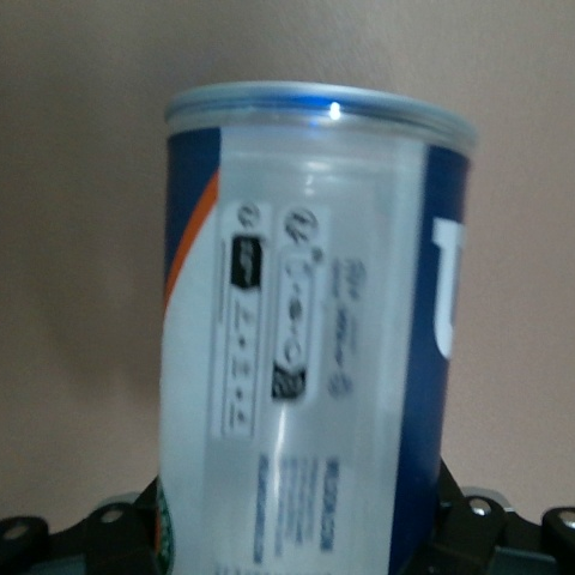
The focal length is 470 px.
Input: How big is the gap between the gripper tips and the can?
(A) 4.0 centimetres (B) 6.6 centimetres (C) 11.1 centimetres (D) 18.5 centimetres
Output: C
